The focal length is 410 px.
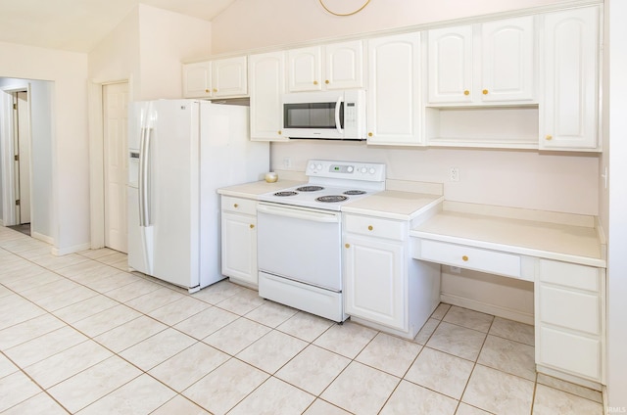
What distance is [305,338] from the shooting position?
2.78 m

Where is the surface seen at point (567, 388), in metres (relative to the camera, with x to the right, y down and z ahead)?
(1.37, 0.98, 2.20)

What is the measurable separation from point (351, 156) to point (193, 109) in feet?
4.54

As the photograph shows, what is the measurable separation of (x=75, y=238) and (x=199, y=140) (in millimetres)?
2393

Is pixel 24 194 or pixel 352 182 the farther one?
pixel 24 194

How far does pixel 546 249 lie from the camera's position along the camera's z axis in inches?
86.4

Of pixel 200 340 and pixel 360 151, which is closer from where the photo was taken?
pixel 200 340

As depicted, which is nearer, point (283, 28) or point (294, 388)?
point (294, 388)

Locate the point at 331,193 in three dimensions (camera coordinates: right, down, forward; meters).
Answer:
(0.15, -0.12, 3.34)

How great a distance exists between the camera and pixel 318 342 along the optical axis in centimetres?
273

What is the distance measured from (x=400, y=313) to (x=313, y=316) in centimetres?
72

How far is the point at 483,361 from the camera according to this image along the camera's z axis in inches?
98.0

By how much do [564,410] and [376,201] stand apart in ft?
5.35

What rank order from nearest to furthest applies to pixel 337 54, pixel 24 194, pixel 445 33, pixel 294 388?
pixel 294 388
pixel 445 33
pixel 337 54
pixel 24 194

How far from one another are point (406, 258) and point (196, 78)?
9.32 ft

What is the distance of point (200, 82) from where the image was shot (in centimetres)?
408

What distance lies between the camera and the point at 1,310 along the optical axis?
318cm

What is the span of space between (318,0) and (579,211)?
8.89ft

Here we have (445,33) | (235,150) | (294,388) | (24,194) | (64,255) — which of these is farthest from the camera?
(24,194)

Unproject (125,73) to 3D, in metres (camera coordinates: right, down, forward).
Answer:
(-1.88, -1.34, 4.09)

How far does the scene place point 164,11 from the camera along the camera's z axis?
4074mm

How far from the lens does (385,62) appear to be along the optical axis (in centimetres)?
289

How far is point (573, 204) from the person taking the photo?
8.75 feet
